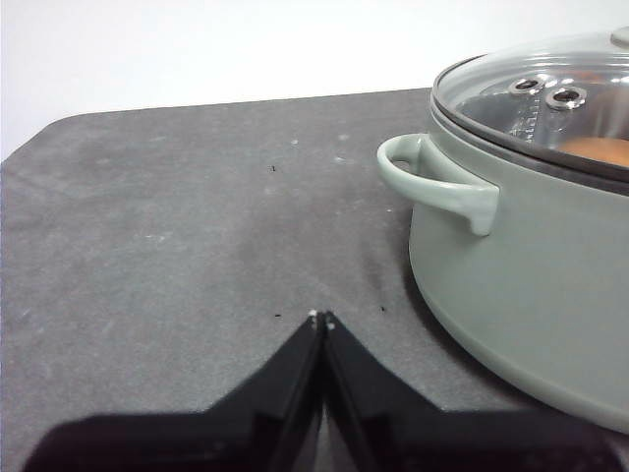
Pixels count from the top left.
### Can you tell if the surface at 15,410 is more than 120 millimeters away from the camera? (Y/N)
Y

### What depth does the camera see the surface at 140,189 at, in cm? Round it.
48 centimeters

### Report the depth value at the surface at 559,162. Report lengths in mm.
172 millimeters

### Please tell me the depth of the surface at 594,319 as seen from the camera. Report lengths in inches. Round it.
7 inches

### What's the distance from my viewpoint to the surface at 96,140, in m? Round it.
0.61 meters

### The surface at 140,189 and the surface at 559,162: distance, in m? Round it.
0.42 meters

